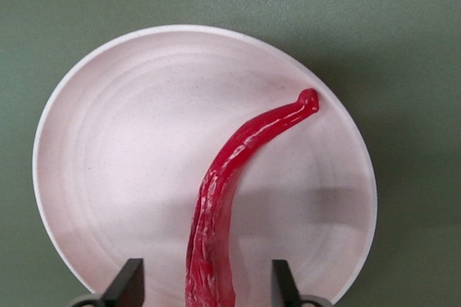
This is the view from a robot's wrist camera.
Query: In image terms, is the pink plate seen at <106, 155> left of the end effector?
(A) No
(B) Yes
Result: B
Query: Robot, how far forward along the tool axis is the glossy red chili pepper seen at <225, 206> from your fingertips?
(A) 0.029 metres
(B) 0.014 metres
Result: A
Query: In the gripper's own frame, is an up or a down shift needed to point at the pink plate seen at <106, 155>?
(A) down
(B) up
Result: B
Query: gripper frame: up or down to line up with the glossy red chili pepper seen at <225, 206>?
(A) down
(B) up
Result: B
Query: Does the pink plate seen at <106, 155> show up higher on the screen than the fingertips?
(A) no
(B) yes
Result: B
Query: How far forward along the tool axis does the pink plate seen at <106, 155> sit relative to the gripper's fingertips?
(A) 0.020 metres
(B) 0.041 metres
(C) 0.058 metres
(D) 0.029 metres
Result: B
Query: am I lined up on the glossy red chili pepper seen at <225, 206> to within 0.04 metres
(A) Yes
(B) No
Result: A
